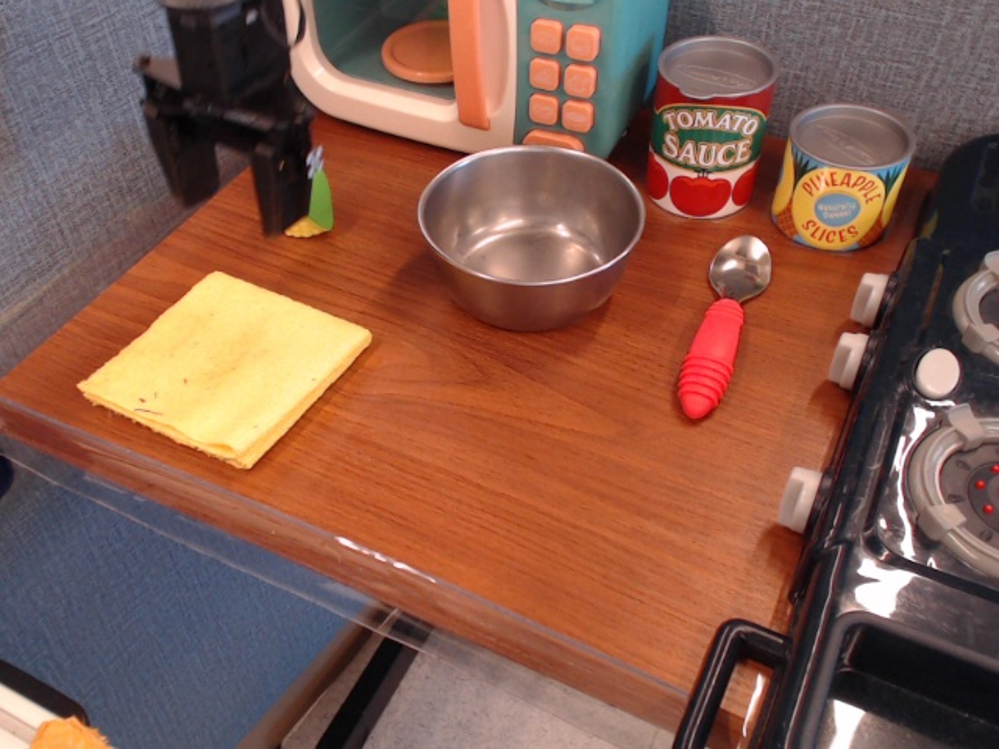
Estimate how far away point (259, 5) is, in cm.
41.5
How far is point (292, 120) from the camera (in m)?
0.412
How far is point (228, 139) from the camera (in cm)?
44.2
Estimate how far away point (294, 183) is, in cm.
45.2
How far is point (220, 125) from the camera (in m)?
0.442
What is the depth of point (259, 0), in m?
0.414
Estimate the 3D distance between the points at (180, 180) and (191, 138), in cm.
2.1
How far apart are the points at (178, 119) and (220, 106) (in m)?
0.042
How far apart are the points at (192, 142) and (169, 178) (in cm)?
2.1
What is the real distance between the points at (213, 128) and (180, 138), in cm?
2.5
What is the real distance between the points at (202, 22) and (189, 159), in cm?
8.7
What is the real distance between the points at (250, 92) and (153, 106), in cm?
5.4
